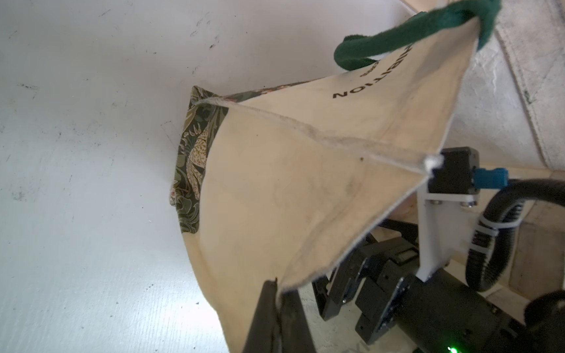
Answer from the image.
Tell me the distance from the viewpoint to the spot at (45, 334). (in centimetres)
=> The spot at (45, 334) sits about 19.8 centimetres away.
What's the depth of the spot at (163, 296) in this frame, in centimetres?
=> 24.0 centimetres, roughly.
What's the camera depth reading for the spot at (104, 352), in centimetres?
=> It's 21.6 centimetres away.
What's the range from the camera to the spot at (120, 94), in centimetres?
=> About 23.1 centimetres.
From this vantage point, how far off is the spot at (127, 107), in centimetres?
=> Approximately 23.3 centimetres.
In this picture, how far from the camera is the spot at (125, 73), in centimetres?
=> Somewhere near 23.4 centimetres.
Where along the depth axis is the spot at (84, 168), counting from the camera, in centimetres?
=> Approximately 21.5 centimetres.
